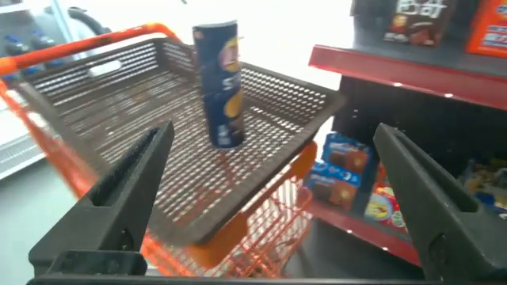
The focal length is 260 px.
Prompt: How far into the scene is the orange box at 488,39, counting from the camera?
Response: 41.9 cm.

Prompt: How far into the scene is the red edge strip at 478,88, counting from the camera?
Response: 38.8 cm.

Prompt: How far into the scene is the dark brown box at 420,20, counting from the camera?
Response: 44.7 cm.

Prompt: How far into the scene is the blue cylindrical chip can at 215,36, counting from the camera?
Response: 33.3 cm.

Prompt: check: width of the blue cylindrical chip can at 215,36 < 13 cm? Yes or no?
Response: Yes.

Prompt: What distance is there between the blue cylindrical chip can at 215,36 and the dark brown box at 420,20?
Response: 36.1 cm.

